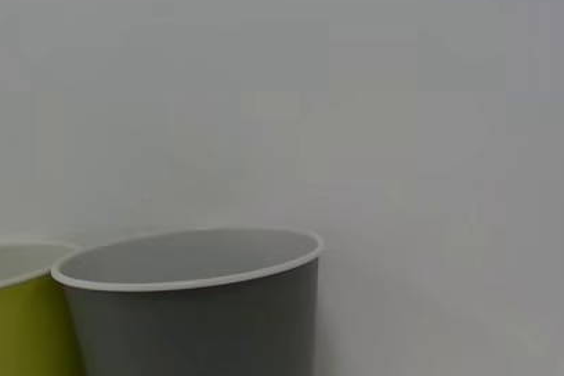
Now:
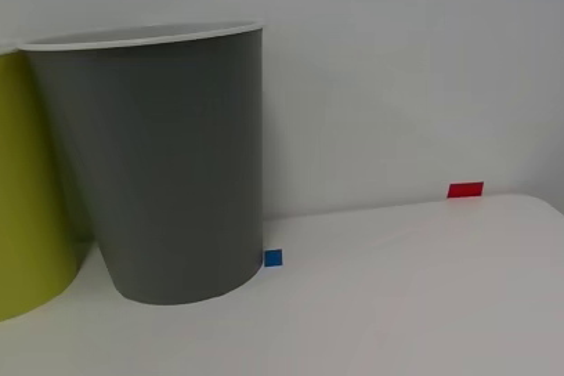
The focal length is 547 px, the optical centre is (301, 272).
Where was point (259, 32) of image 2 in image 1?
[315, 261]
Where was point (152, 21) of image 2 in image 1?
[204, 226]
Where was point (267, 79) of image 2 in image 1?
[322, 286]
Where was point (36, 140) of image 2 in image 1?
[64, 360]
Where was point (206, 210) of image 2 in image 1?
out of view
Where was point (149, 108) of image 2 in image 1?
[185, 352]
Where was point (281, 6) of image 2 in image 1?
[340, 214]
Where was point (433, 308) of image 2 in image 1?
out of view
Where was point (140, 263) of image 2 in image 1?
out of view
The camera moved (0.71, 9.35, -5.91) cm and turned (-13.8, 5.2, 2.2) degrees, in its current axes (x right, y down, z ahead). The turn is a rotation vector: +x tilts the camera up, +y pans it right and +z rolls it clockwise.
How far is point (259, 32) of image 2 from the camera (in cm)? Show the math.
Same point in image 1: (315, 261)
Lens distortion: small
Without the rotation = (315, 261) rotated by (13.8, -5.2, -2.2) degrees = (262, 126)
Shift in y = 126 − 32 = 94 px
Pixels from centre = 126 − 272 = -146 px
Depth = (focal length × move down − pixels from centre × move ahead) ÷ shift = (547 × 9.35 − (-146) × (-5.91)) ÷ 94 = (5114.45 − 862.86) ÷ 94 = 4251.59 ÷ 94 = 45.2 cm
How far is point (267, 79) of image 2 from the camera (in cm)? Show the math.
Same point in image 1: (322, 286)
Lens distortion: small
Without the rotation = (322, 286) rotated by (13.8, -5.2, -2.2) degrees = (270, 152)
Shift in y = 152 − 79 = 73 px
Pixels from centre = 152 − 272 = -120 px
Depth = (focal length × move down − pixels from centre × move ahead) ÷ shift = (547 × 9.35 − (-120) × (-5.91)) ÷ 73 = (5114.45 − 709.2) ÷ 73 = 4405.25 ÷ 73 = 60.3 cm
